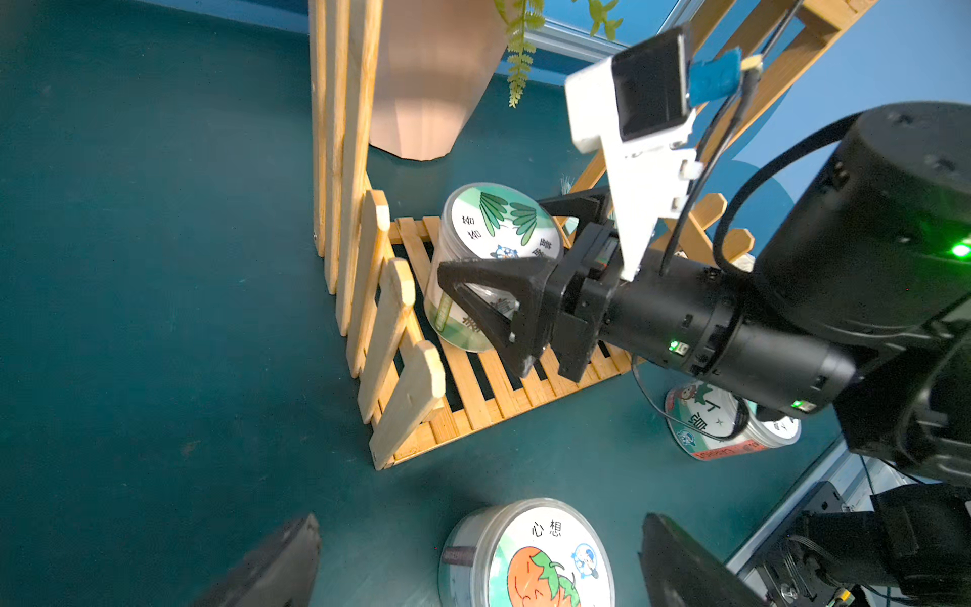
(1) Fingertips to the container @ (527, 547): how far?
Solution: Approximately 11.5 centimetres.
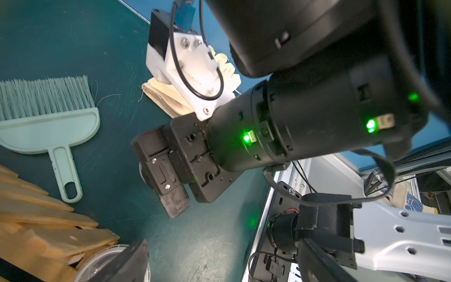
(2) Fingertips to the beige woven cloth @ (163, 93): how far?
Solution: Approximately 29.1 centimetres.
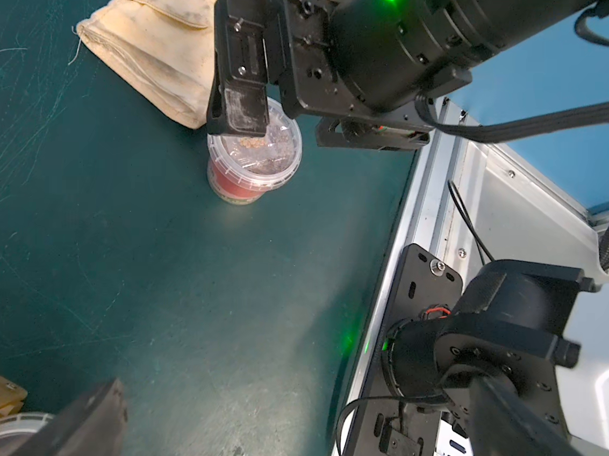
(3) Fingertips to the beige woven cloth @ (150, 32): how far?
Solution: Approximately 30.3 centimetres.
